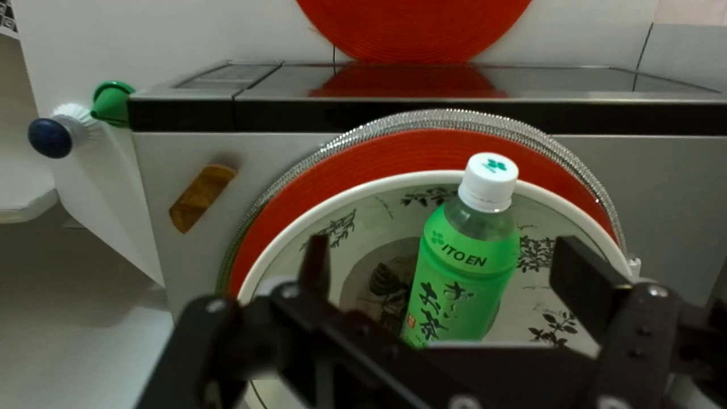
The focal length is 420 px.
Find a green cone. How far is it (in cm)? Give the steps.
Position in the image: (112, 104)
Edge pixels: (108, 123), (117, 81)
Size in the image = √((117 - 108)² + (123 - 81)²) = 43 px
Actual size ≈ 6.5 cm
Distance from the camera = focal length × actual size / size in the image = 420 × 6.5 / 43 = 63.5 cm
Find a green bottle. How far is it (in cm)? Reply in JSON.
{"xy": [466, 272], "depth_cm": 25.3}
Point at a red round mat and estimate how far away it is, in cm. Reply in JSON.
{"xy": [364, 153], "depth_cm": 32.8}
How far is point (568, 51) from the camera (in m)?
0.61
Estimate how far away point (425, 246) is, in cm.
27.2
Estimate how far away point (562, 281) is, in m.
0.15
